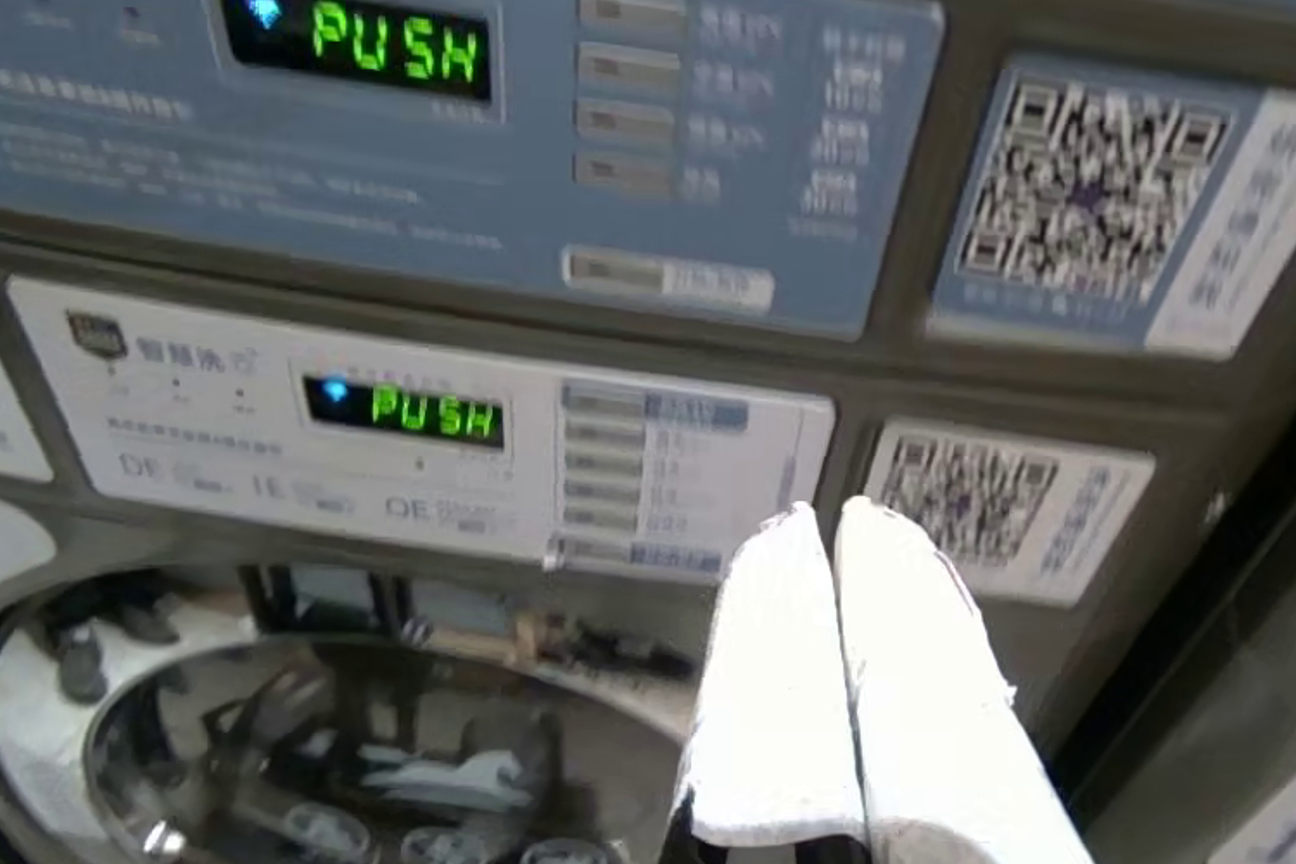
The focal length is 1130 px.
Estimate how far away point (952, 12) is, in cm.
28.0
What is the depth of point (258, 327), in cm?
37.4
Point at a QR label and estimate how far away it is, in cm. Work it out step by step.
Location: (1105, 151)
Edges: (983, 169), (1194, 209)
Apparent size = √((1194 - 983)² + (209 - 169)²) = 215 px
True size ≈ 6.3 cm
Depth = focal length · true size / apparent size = 1130 · 6.3 / 215 = 33.1 cm
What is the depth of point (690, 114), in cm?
30.4
